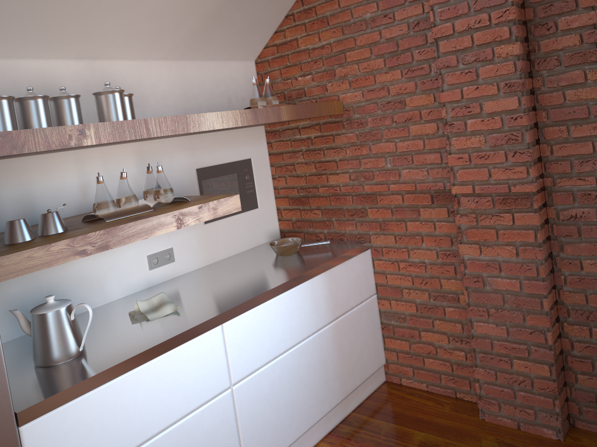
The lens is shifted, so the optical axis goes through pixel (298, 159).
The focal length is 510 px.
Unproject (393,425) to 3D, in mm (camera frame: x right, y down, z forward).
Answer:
(488, 1377, 2644)

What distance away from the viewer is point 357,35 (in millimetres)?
2907

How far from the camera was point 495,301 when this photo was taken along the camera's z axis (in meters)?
2.46

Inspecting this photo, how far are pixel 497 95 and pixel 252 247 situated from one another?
69.3 inches

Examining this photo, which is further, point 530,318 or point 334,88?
point 334,88

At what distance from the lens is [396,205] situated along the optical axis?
114 inches

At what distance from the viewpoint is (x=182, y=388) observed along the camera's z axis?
1.98m

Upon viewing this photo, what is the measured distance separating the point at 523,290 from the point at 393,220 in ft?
2.58

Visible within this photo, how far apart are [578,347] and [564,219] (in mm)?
604

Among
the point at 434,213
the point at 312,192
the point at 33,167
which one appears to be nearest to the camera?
the point at 33,167

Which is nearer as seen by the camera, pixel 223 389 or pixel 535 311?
pixel 223 389

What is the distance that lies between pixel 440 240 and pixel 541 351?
692 mm

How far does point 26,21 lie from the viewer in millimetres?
2153

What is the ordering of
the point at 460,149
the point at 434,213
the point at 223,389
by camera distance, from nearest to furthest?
the point at 223,389, the point at 460,149, the point at 434,213

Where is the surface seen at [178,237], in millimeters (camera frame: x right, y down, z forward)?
(-672, 437, 2865)

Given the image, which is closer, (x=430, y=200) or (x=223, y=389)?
(x=223, y=389)

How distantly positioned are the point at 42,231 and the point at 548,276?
2.17 meters

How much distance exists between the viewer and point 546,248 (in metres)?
2.34

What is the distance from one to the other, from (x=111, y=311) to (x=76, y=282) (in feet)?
0.71

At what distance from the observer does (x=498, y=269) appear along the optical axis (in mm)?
2424

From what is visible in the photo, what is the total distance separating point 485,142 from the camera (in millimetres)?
2385

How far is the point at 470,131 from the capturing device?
2422 millimetres

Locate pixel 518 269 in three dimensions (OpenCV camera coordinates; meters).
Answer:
(1.01, 0.51, 2.36)
